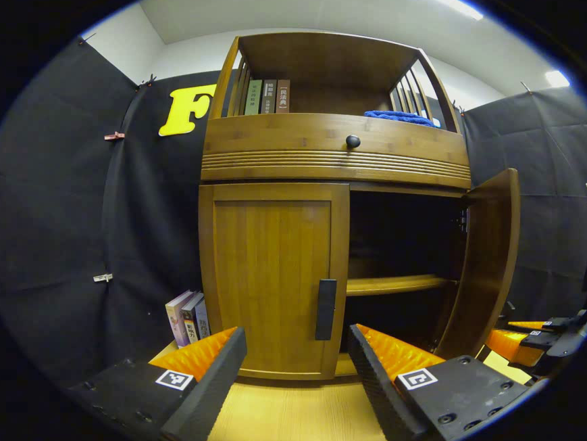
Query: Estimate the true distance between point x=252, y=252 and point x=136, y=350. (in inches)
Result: 42.7 in
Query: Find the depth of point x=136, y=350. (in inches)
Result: 27.8 in
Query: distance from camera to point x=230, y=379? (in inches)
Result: 3.6 in
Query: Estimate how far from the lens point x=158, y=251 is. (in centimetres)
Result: 80.0 cm
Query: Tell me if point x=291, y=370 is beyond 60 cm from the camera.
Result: no
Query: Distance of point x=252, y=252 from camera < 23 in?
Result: yes
